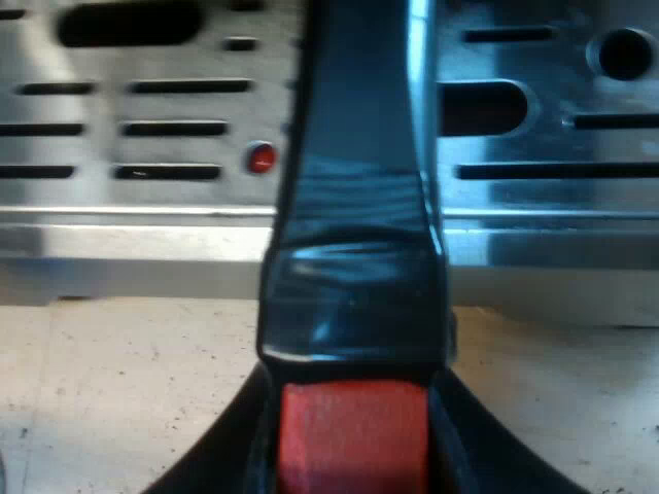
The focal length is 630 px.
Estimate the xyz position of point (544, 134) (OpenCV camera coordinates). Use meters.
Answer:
(0.062, -0.037, 0.190)

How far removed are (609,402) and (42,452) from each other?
0.207 meters

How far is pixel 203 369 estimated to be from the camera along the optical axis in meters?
0.240

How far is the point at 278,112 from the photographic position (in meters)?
0.206

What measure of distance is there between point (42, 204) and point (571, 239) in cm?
16.5

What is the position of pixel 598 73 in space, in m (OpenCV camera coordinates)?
(0.079, -0.056, 0.193)

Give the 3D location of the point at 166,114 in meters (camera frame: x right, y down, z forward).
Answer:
(-0.058, -0.048, 0.211)

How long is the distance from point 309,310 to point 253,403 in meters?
0.015

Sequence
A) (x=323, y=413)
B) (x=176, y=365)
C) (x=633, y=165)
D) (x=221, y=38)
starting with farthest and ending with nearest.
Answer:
(x=176, y=365), (x=221, y=38), (x=633, y=165), (x=323, y=413)

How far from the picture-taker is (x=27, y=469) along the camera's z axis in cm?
23.8

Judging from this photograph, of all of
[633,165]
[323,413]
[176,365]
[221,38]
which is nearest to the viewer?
[323,413]

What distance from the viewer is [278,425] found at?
0.290 feet

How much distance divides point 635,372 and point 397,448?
0.164 metres

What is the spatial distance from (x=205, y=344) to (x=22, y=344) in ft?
0.248

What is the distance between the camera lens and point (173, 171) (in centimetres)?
20.5

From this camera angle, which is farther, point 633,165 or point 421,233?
point 633,165

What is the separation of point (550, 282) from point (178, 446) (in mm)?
144

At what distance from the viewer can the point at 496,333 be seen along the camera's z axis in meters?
0.230

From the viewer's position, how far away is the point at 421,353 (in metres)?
0.088

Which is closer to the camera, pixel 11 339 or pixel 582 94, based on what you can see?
pixel 582 94

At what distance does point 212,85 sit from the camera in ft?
0.701

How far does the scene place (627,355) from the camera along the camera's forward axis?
0.221 meters
